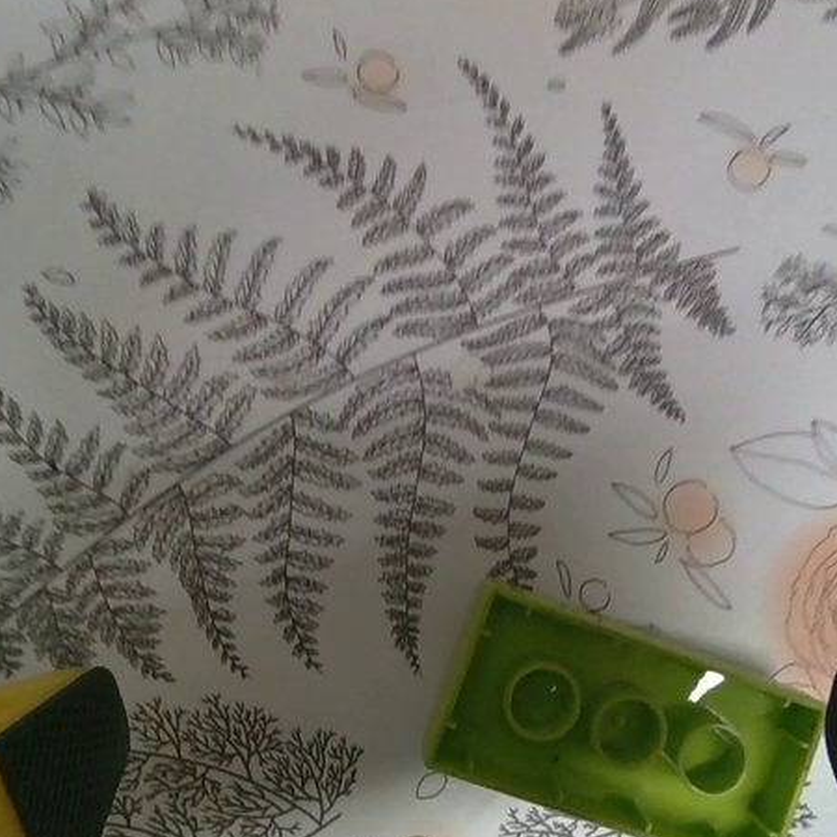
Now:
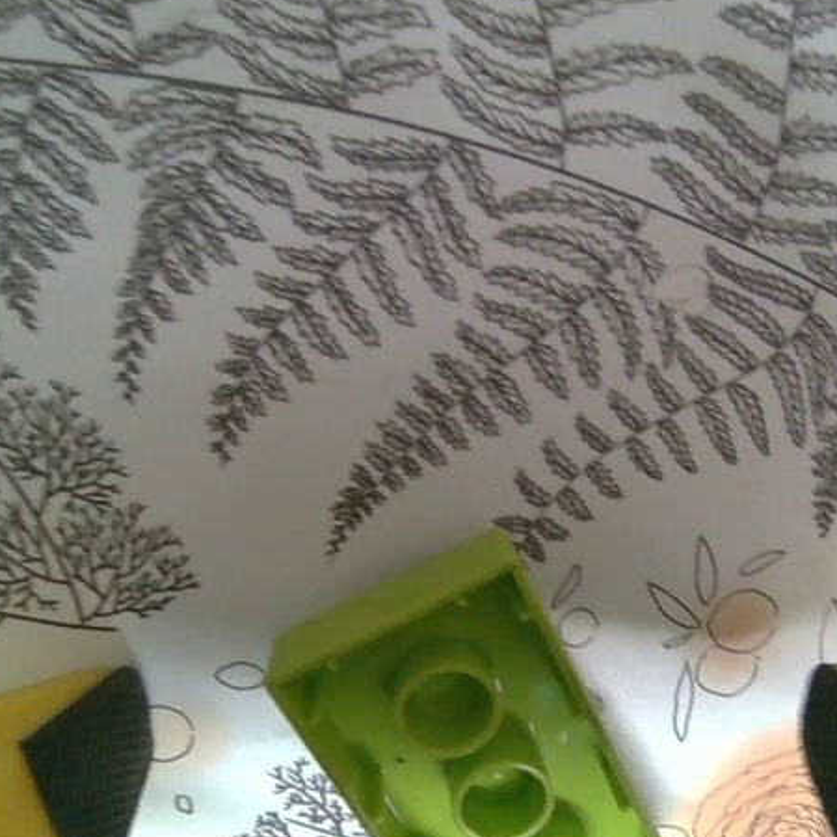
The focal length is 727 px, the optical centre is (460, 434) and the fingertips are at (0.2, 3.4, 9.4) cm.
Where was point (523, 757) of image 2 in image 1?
[613, 694]
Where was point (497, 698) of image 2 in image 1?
[562, 671]
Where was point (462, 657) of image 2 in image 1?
[522, 664]
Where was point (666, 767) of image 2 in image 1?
[735, 634]
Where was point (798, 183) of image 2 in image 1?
[477, 273]
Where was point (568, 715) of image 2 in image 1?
[624, 649]
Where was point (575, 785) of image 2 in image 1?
[674, 689]
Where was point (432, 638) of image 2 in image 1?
[500, 669]
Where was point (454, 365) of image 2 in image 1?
[390, 515]
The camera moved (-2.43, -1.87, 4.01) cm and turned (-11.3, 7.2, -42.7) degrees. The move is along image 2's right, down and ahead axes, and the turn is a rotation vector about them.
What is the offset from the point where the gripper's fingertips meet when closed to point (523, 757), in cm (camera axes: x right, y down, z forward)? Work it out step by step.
In image 1: (613, 694)
Lens distortion: small
With the camera's turn undone = (613, 694) rotated by (11.3, -7.2, 42.7) degrees = (368, 553)
Shift in y = 553 - 757 = -204 px
Pixels from centre = 553 - 434 = 119 px
Depth = (focal length * move down - pixels from centre * move ahead) / shift = (727 * (-1.87) - 119 * 4.01) / (-204) = (-1359.49 - 477.19) / (-204) = -1836.68 / (-204) = 9.0 cm
Right of the camera = (x - centre x) * depth / focal length = (523 - 460) * 9.0 / 727 = 0.8 cm
Down from the camera = (y - centre y) * depth / focal length = (757 - 434) * 9.0 / 727 = 4.0 cm
From the fingertips = (right, down, depth) - fingertips = (0.8, 4.0, 9.0) - (0.2, 3.4, 9.4) = (0.6, 0.6, -0.4) cm
Would closing now pinch that exact spot? yes
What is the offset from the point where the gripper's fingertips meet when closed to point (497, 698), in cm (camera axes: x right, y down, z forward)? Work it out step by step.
In image 1: (562, 671)
Lens distortion: small
With the camera's turn undone = (562, 671) rotated by (11.3, -7.2, 42.7) degrees = (346, 507)
Shift in y = 507 - 698 = -191 px
Pixels from centre = 507 - 434 = 73 px
Depth = (focal length * move down - pixels from centre * move ahead) / shift = (727 * (-1.87) - 73 * 4.01) / (-191) = (-1359.49 - 292.73) / (-191) = -1652.22 / (-191) = 8.7 cm
Right of the camera = (x - centre x) * depth / focal length = (497 - 460) * 8.7 / 727 = 0.4 cm
Down from the camera = (y - centre y) * depth / focal length = (698 - 434) * 8.7 / 727 = 3.2 cm
From the fingertips = (right, down, depth) - fingertips = (0.4, 3.2, 8.7) - (0.2, 3.4, 9.4) = (0.2, -0.2, -0.7) cm
Would closing now pinch that exact spot? yes
